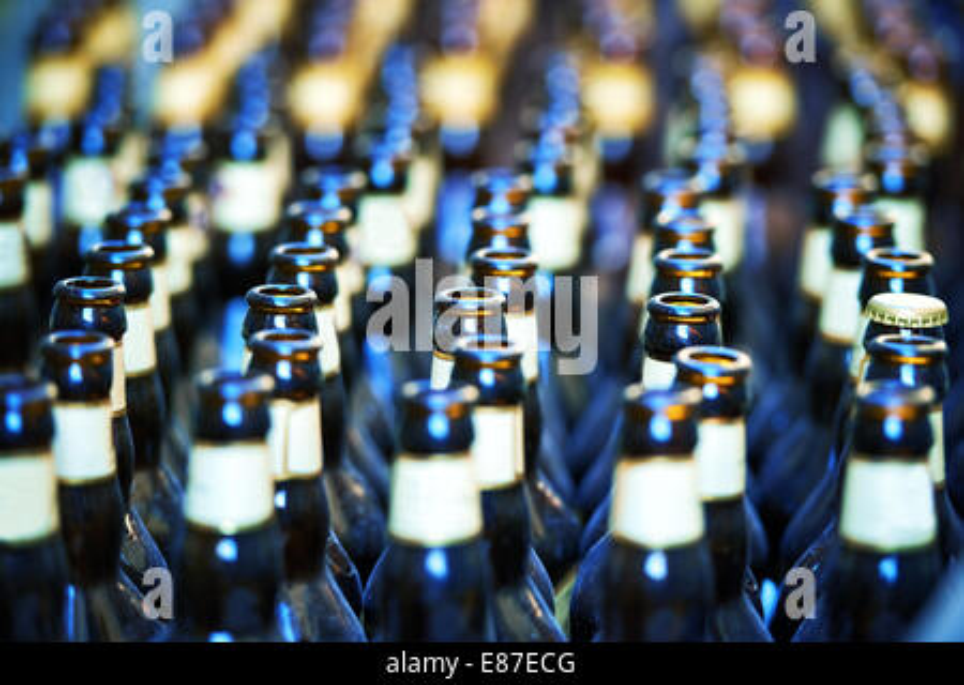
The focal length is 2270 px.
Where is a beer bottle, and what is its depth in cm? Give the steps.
Pixel: (144, 390)
Edges: (121, 242), (168, 557)
Span in pixels = √((168 - 121)² + (557 - 242)²) = 318 px
True span ≈ 12.5 cm
Distance from the camera = focal length · true span / span in pixels = 2270 · 12.5 / 318 = 89.2 cm
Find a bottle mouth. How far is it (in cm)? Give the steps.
Pixel: (281, 298)
Edges: (245, 296), (315, 300)
Span in pixels = √((315 - 245)² + (300 - 296)²) = 70 px
True span ≈ 2.6 cm
Distance from the camera = focal length · true span / span in pixels = 2270 · 2.6 / 70 = 84.3 cm
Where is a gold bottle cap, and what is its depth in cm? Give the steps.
Pixel: (907, 311)
Edges: (868, 307), (947, 315)
Span in pixels = √((947 - 868)² + (315 - 307)²) = 79 px
True span ≈ 3.0 cm
Distance from the camera = focal length · true span / span in pixels = 2270 · 3.0 / 79 = 86.2 cm
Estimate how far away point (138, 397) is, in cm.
88.6
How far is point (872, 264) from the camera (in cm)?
90.8
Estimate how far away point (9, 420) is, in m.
0.719
